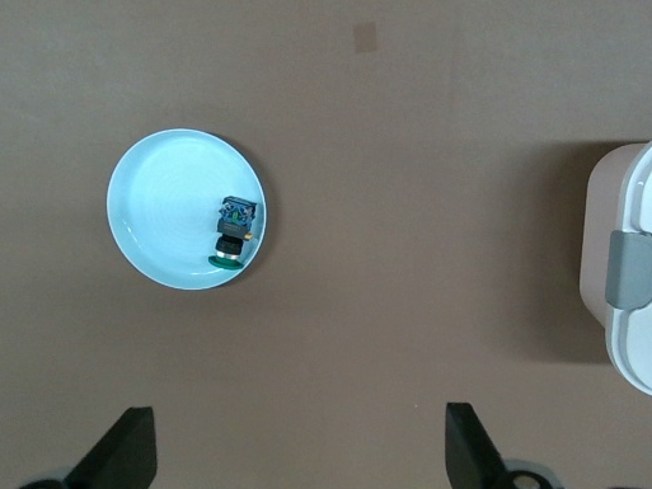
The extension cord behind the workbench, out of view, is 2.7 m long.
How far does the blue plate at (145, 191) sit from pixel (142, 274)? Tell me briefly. Close to 10.3 centimetres.
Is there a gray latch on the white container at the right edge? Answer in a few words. Yes, there is.
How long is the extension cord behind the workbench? The extension cord is 2.7 m long.
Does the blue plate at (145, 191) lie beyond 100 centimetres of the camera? No
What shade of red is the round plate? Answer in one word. Blue
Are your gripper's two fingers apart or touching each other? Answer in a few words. They are apart.
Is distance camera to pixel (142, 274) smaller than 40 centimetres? No
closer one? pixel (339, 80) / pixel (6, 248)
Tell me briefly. Closer: pixel (339, 80)
